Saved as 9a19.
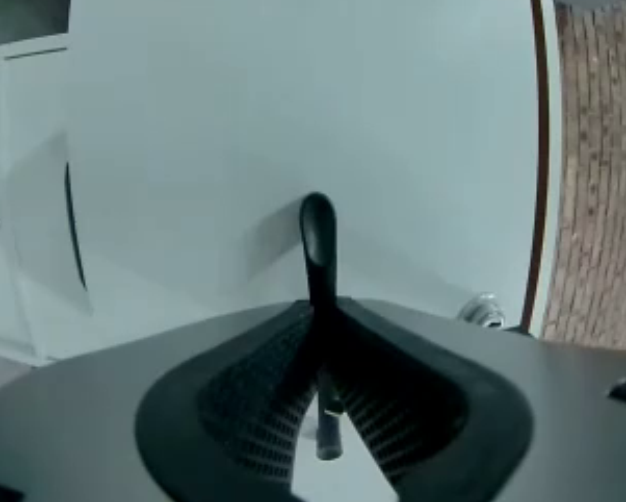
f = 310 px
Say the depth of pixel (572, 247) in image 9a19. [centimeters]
Approx. 90.7 cm.

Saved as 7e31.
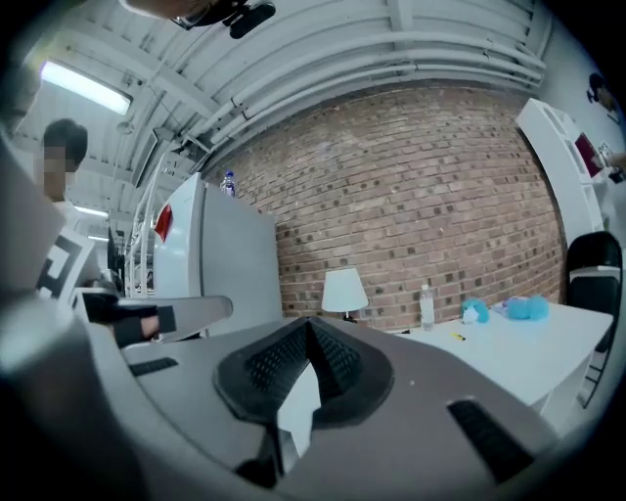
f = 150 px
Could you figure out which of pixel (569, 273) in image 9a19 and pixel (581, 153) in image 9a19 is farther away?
Pixel (569, 273) in image 9a19.

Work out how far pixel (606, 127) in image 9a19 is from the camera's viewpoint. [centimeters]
Approx. 76.8 cm.

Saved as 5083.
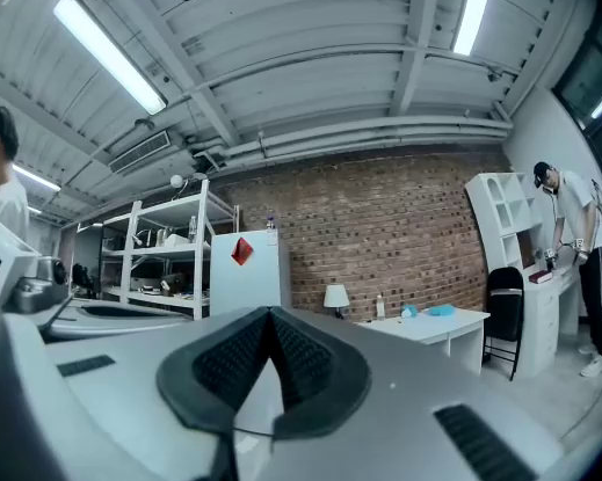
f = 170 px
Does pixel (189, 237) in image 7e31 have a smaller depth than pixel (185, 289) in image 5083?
Yes.

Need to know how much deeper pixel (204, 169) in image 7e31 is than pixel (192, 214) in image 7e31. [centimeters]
Approx. 118.7 cm.

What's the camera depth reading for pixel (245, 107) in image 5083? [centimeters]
Approx. 145.4 cm.

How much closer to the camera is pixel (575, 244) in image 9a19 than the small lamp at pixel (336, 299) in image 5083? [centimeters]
48.0 cm.

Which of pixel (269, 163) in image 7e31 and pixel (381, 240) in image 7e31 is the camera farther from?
Pixel (269, 163) in image 7e31.

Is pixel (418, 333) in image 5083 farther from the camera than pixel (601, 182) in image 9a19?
Yes.

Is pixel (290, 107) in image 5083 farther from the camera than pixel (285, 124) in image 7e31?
Yes.

